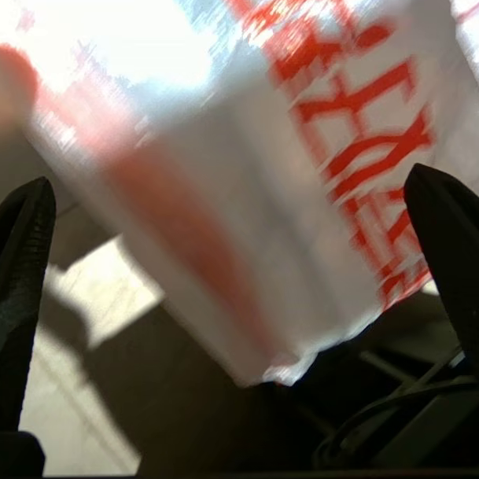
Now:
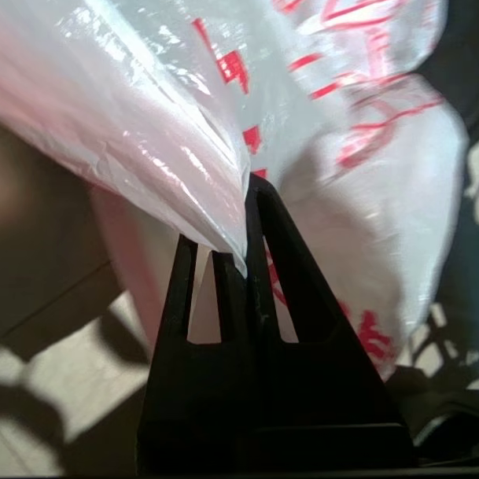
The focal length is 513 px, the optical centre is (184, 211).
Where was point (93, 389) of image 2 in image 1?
[117, 297]
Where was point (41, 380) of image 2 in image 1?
[67, 286]
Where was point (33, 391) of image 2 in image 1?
[58, 297]
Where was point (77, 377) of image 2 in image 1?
[102, 284]
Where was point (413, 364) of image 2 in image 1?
hidden
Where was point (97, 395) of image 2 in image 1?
[121, 303]
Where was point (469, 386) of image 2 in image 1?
out of view
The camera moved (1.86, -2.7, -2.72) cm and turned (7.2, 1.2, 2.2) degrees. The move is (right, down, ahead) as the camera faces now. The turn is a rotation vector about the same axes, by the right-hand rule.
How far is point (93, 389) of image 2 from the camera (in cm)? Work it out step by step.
Match in image 1: (117, 297)
Lens distortion: small
With the camera's turn undone = (117, 297) rotated by (-7.2, -1.2, -2.2) degrees = (109, 368)
Disparity in y = 368 - 389 = -21 px
Pixels from centre = 368 - 211 = 157 px
Depth = (focal length · move down - pixels from centre · move ahead) / disparity = (513 · (-2.7) - 157 · (-2.72)) / (-21) = (-1385.1 - (-427.04)) / (-21) = -958.06 / (-21) = 45.6 cm
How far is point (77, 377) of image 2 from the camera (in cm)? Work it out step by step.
Match in image 1: (102, 284)
Lens distortion: small
With the camera's turn undone = (102, 284) rotated by (-7.2, -1.2, -2.2) degrees = (93, 355)
Disparity in y = 355 - 377 = -22 px
Pixels from centre = 355 - 211 = 144 px
Depth = (focal length · move down - pixels from centre · move ahead) / disparity = (513 · (-2.7) - 144 · (-2.72)) / (-22) = (-1385.1 - (-391.68)) / (-22) = -993.42 / (-22) = 45.2 cm
